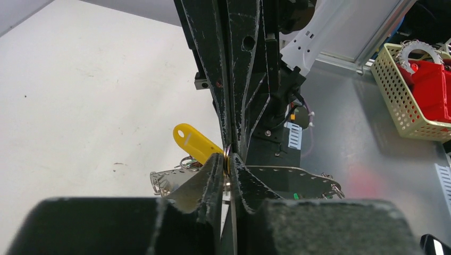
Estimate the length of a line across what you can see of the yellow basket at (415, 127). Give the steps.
Physical size ≈ 28.4 cm
Edges: (378, 55), (432, 140)
Size in pixels = √((432 − 378)² + (140 − 55)²) = 101 px
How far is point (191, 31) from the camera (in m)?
0.156
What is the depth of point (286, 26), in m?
0.278
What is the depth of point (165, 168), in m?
0.462
